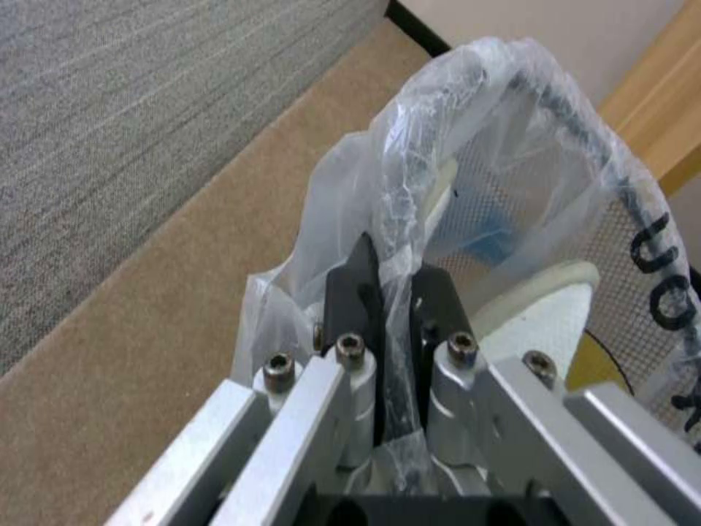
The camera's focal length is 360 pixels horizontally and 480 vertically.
the point at (516, 231) to the trash bin at (511, 96) dist: 68 millimetres
closest to lens, the trash bin at (511, 96) or the point at (516, 231): the trash bin at (511, 96)
closer to camera (the point at (66, 369) vs the point at (25, 112)): the point at (66, 369)
foreground pick, the point at (504, 154) vs the point at (42, 175): the point at (504, 154)
distance from the point at (61, 76) to the point at (504, 154): 678 millimetres
the point at (550, 220) camera range: 193 millimetres
viewer distance to the point at (61, 76): 549 millimetres
3D dist the point at (66, 369) to the point at (25, 112): 315 millimetres
